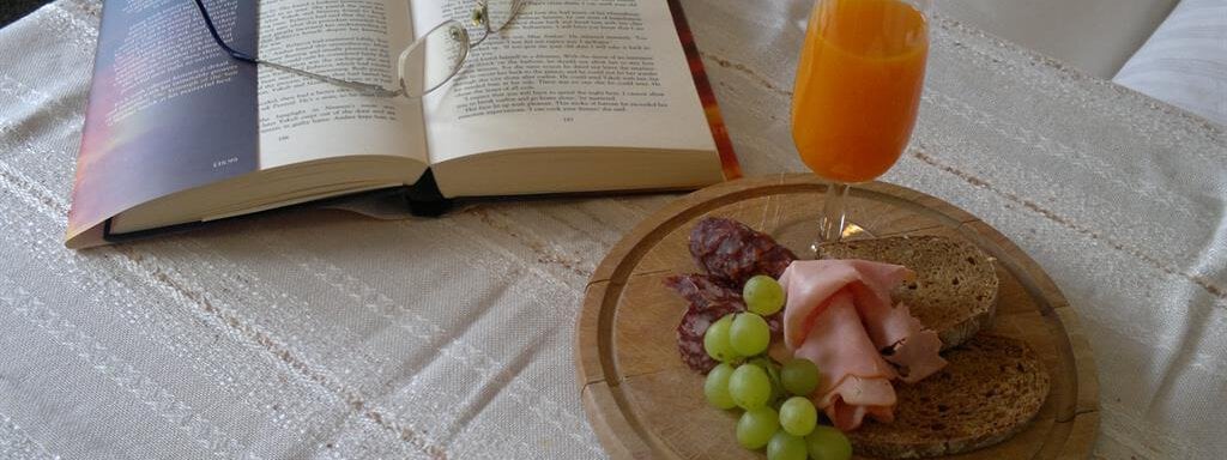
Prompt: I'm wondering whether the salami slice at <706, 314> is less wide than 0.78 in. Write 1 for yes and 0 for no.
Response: 0

